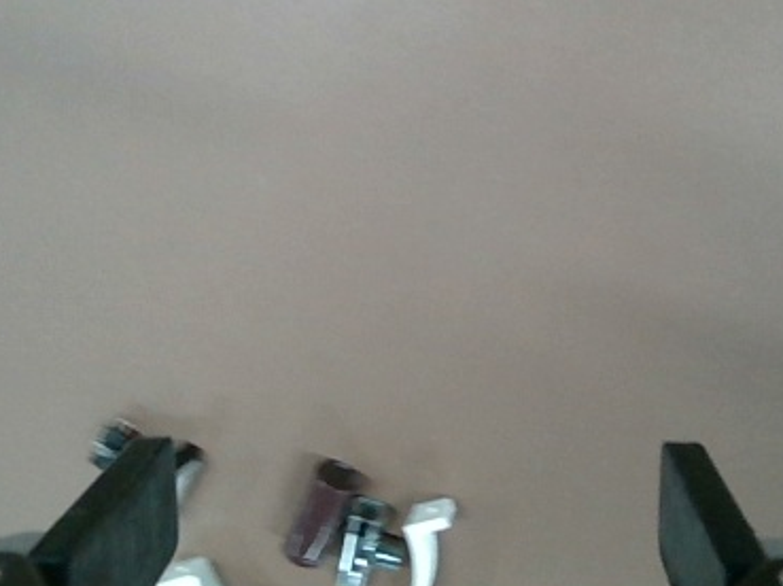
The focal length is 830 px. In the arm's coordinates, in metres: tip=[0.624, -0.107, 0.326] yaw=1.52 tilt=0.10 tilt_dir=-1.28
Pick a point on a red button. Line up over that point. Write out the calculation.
Red button: pixel (317, 510)
Where the gripper would land: (503, 214)
Gap right in the image ≈ -0.118 m
Gap up in the image ≈ -0.182 m
Image right, in the arm's axes = (cos(yaw), sin(yaw)) = (cos(1.52), sin(1.52)) = (0.051, 0.999)
Image up, in the arm's axes = (-sin(yaw), cos(yaw)) = (-0.999, 0.051)
Move = gap right × image right + gap up × image up = -0.118 × (0.051, 0.999) + (-0.182) × (-0.999, 0.051) = (0.176, -0.127) m
Target = tip + move = (0.624, -0.107) + (0.176, -0.127) = (0.800, -0.234) m
Length of the move = √(0.176² + (-0.127)²) = 0.217 m
Lined up to begin with (within 0.02 m)? 0.217 ≥ 0.02, so no
